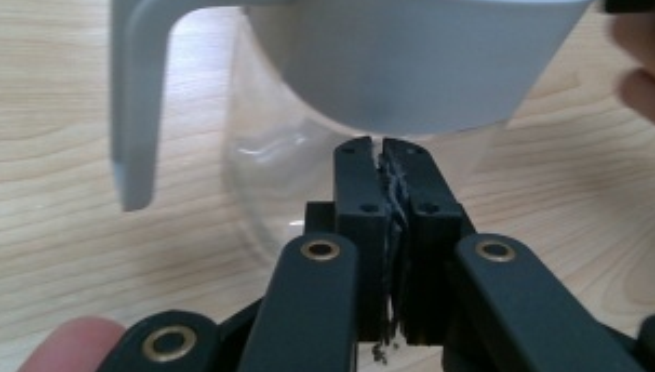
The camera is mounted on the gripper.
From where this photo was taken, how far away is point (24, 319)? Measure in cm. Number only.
12.7
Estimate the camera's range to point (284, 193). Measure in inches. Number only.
7.0
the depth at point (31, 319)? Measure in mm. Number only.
127
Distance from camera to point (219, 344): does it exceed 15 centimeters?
No
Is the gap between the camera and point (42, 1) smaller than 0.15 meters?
No
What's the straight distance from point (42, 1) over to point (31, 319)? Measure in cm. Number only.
15.7
